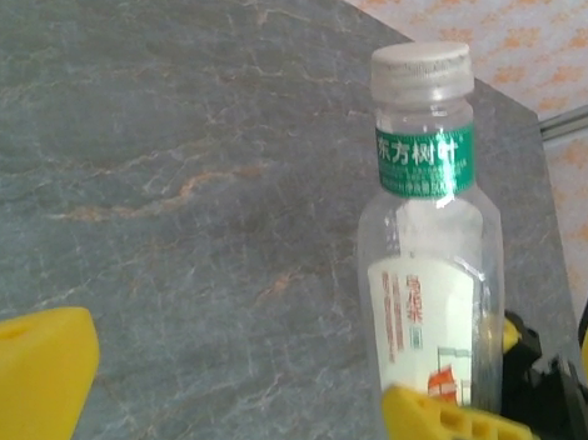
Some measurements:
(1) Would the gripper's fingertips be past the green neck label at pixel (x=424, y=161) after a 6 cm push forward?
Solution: No
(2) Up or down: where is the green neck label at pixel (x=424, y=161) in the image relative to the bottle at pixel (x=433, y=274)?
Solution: Up
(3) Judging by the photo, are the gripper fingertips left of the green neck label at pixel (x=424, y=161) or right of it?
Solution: Left
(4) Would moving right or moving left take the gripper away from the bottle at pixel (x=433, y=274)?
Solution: Left
